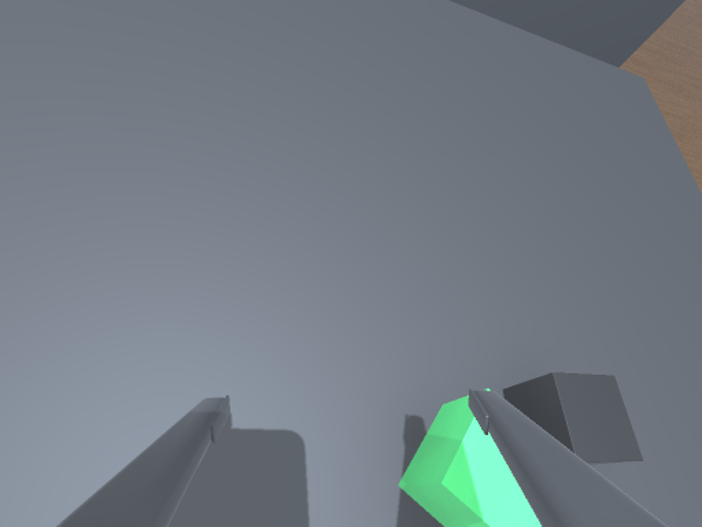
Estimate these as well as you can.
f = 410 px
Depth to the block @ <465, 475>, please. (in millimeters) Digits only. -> 162
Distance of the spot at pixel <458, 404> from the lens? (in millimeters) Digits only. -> 199
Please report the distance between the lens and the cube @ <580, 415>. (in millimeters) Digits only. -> 193
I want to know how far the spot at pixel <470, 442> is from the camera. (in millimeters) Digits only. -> 169
